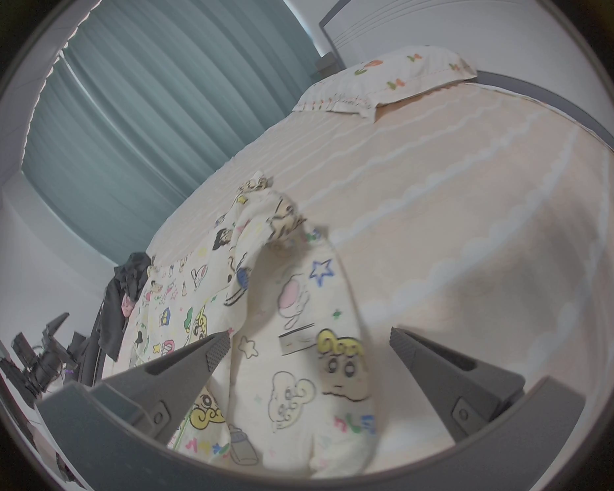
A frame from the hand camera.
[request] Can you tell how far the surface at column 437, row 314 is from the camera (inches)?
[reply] 3.1 in
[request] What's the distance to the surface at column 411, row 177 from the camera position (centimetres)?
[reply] 15.3 cm
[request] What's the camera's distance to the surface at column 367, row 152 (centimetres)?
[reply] 22.0 cm
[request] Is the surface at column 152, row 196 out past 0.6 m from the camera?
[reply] yep
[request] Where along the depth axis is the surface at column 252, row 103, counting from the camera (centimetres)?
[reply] 104.6 cm
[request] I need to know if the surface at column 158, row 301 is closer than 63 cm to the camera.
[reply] yep
